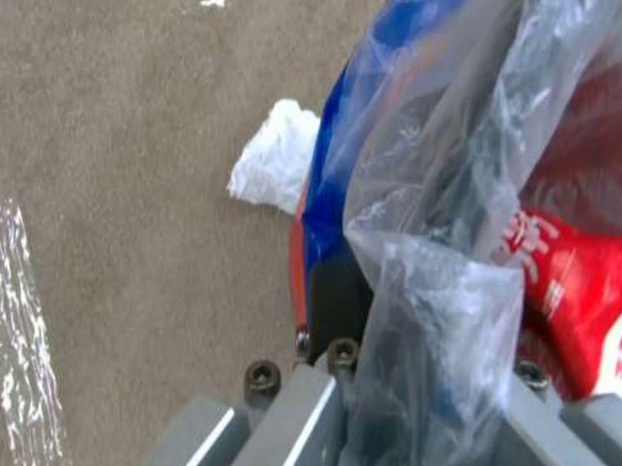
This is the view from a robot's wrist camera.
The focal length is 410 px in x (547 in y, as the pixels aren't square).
Operator: How far away does the surface at column 152, row 14 sit from the point where this was shot, in cm?
Robot: It's 41.0 cm away.
Operator: How far away does the surface at column 135, row 264 sit from the point where this was shot, in cm?
Robot: It's 38.9 cm away.
Operator: How far away does the surface at column 110, row 376 sit from the point where this was shot, in cm?
Robot: It's 37.7 cm away.
Operator: How far away does the surface at column 205, row 299 sit from the point where this was shot, in cm?
Robot: It's 40.2 cm away.
Operator: How far away does the surface at column 192, row 105 sit from the point where this was shot, in cm?
Robot: It's 41.1 cm away.
Operator: How far away does the surface at column 164, row 356 sit from the point where this was shot, in cm?
Robot: It's 38.9 cm away.
Operator: how far away is the surface at column 320, row 32 from the camera in this shot
Give it in cm.
Robot: About 45.0 cm.
Operator: what's the real distance the surface at column 110, row 376 to the surface at column 205, row 299
Give it in cm.
Robot: 9.8 cm
